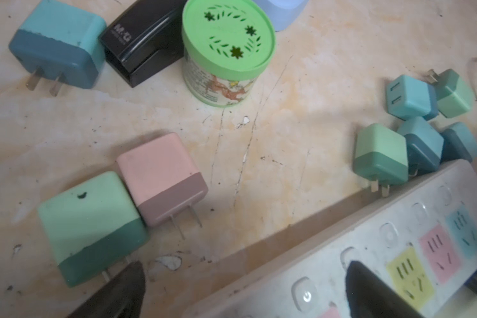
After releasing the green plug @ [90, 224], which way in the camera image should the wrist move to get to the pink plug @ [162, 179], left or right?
right

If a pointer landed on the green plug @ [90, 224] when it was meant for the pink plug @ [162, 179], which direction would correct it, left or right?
right

